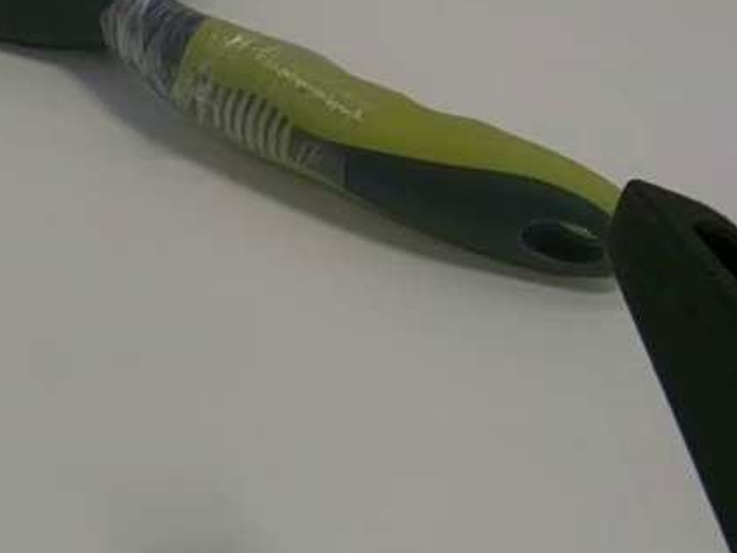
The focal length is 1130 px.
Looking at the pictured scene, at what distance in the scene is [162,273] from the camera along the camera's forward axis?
0.851 feet

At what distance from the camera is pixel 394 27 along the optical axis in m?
0.34

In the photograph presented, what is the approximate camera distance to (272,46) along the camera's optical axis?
27.6 centimetres

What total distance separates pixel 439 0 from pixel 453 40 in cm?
2.3

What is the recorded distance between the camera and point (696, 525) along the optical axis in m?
0.23

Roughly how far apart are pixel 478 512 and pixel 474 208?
7.1 centimetres

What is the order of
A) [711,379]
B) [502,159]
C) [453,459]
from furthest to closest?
[502,159] → [453,459] → [711,379]

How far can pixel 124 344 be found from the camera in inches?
9.51

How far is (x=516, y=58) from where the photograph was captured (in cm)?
33.9

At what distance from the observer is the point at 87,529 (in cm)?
20.7

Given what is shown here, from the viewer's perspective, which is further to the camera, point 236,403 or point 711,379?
point 236,403

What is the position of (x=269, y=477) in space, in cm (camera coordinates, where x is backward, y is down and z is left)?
(-22.2, 3.9, 2.0)

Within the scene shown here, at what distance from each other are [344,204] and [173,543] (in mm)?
106

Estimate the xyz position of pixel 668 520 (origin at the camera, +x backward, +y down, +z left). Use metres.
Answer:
(-0.227, 0.046, -0.054)

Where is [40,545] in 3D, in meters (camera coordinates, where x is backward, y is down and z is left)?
(-0.203, 0.050, 0.061)

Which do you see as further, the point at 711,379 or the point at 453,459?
the point at 453,459

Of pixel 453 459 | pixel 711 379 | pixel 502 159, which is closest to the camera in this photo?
pixel 711 379

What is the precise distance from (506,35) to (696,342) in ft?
0.81

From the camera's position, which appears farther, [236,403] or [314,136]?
[314,136]

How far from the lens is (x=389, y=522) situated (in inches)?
8.59

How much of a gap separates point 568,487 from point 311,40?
16.3cm

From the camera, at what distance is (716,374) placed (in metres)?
0.11
